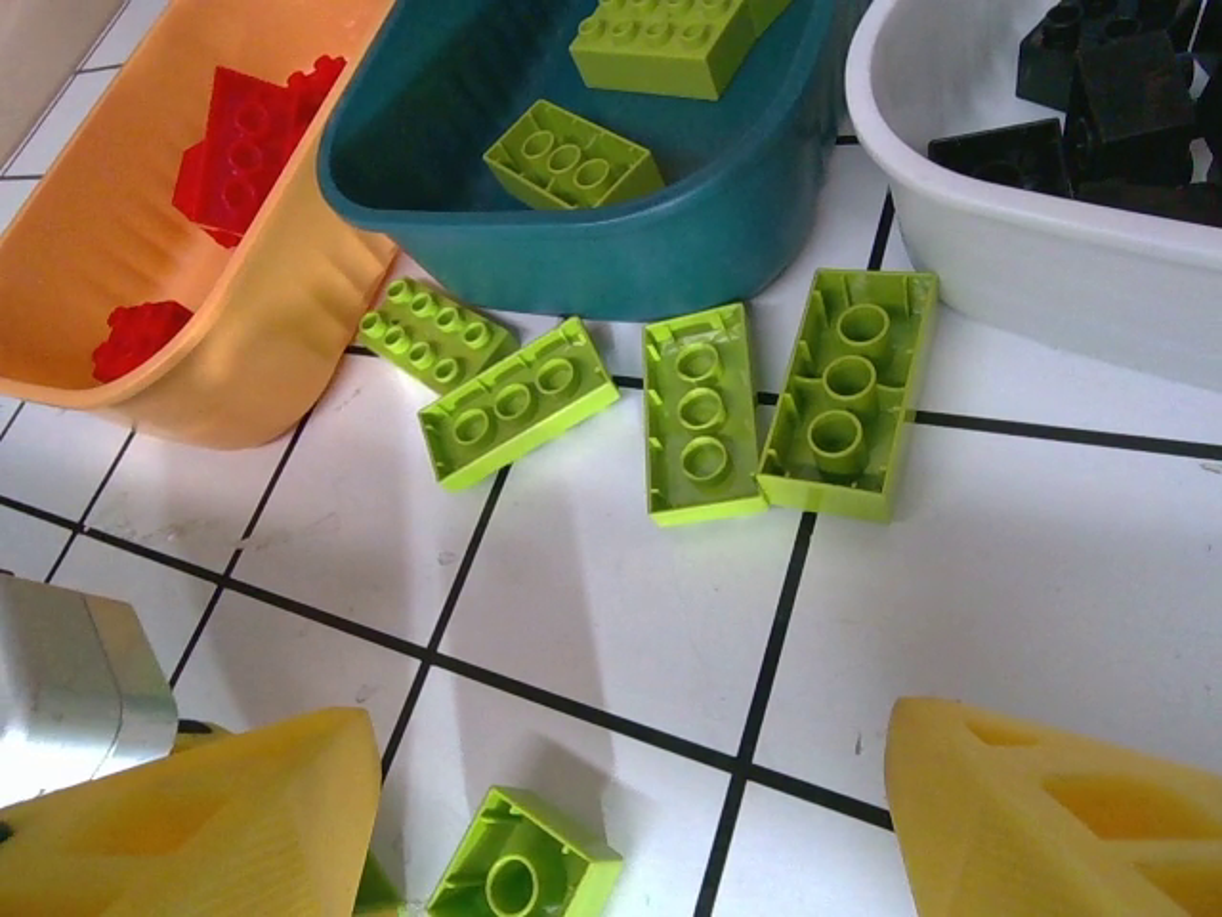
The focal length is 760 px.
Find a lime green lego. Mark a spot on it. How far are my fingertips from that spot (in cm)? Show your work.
Where the fingertips would meet: at (627, 745), depth ≈ 9.3 cm
Lime green lego: at (554, 383), depth ≈ 24.5 cm
Forward = object depth − fingertip depth = 24.5 − 9.3 = 15.2 cm
Right of the fingertips ≈ -2.0 cm
Down from the fingertips ≈ -6.2 cm
Straight-line distance = √(forward² + right² + down²) = √(15.2² + (-2.0)² + (-6.2)²) = 16.5 cm
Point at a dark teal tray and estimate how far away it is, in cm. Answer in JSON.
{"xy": [451, 71], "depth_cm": 28.9}
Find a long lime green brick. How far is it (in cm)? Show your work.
Location: (837, 438)
Opposite edges: (821, 510), (875, 272)
Size in pixels = √((875 − 821)² + (510 − 272)²) = 244 px
Real size ≈ 6.6 cm
Depth = focal length × real size ÷ size in pixels = 760 × 6.6 ÷ 244 = 20.6 cm
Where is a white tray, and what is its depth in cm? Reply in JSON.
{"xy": [1114, 285], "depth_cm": 15.3}
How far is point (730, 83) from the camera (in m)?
0.279
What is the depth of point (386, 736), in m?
0.222
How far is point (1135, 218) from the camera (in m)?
0.134
